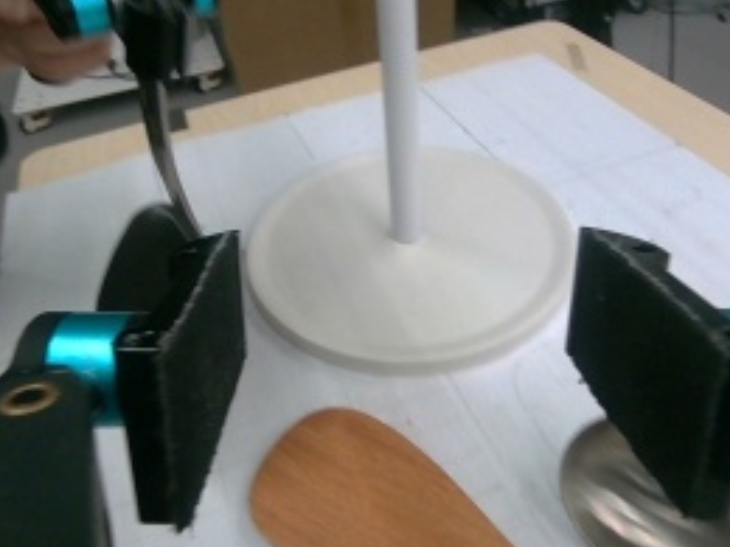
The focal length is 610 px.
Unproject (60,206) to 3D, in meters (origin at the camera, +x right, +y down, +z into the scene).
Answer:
(-0.243, -0.054, 0.476)

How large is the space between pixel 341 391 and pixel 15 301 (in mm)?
236

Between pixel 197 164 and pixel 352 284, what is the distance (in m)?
0.210

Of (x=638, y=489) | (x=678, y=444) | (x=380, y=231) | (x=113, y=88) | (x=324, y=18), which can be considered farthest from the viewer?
(x=113, y=88)

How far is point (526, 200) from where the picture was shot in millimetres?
412

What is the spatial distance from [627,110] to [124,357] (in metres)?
0.521

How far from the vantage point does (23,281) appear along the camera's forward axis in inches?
16.25

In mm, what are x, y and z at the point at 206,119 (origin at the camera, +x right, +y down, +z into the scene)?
(-154, -150, 581)

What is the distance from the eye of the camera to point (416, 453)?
0.950ft

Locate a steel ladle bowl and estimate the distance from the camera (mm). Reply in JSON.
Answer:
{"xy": [649, 534], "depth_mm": 239}

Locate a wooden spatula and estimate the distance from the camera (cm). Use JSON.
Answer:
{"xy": [380, 503], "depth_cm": 27.3}

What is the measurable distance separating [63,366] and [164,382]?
0.50 inches

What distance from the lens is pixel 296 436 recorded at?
0.982 feet

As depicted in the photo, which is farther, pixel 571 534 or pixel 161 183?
pixel 161 183

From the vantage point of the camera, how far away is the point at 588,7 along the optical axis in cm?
132.1

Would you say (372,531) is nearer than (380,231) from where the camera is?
Yes

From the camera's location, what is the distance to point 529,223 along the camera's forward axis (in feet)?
1.300

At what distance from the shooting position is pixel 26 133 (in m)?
1.785

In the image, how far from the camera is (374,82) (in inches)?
23.57
